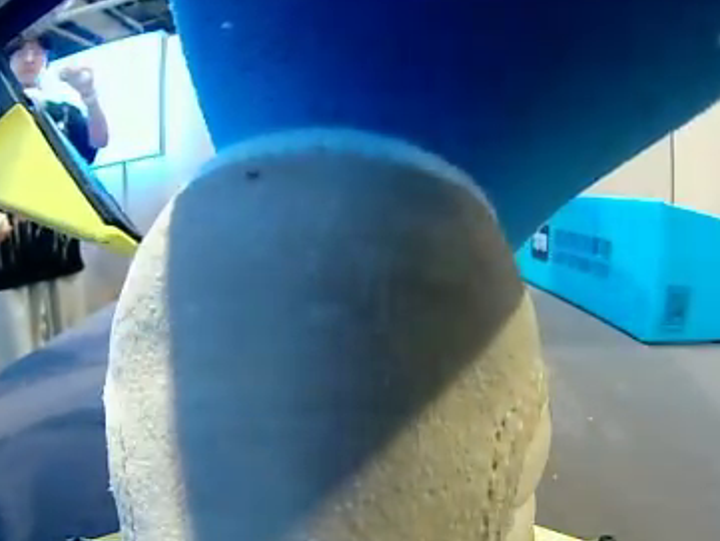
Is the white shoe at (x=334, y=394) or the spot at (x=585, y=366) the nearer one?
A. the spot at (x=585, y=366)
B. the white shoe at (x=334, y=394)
B. the white shoe at (x=334, y=394)
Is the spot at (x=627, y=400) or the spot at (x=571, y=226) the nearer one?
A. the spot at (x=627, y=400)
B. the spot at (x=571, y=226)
A. the spot at (x=627, y=400)
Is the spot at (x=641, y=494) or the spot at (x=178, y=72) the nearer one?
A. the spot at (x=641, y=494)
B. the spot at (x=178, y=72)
A. the spot at (x=641, y=494)
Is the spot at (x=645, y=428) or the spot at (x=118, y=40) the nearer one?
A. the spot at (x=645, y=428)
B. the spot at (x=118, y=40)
A. the spot at (x=645, y=428)
